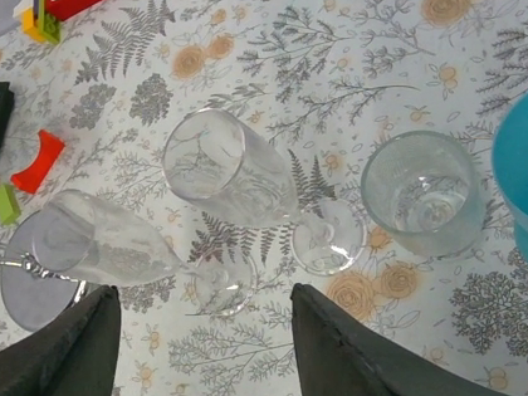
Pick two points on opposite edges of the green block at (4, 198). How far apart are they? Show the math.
Physical size ≈ 5.4 cm
Endpoints: (1, 183), (11, 223)
Size in the image = sqrt((11 - 1)^2 + (223 - 183)^2) = 41 px
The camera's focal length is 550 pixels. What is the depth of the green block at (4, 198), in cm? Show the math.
Depth = focal length * physical size / size in the image = 550 * 5.4 / 41 = 72.4 cm
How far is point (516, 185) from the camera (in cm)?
26.4
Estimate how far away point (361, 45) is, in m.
0.495
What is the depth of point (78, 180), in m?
0.640
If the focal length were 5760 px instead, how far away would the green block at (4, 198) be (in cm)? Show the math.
Depth = focal length * physical size / size in the image = 5760 * 5.4 / 41 = 758.6 cm
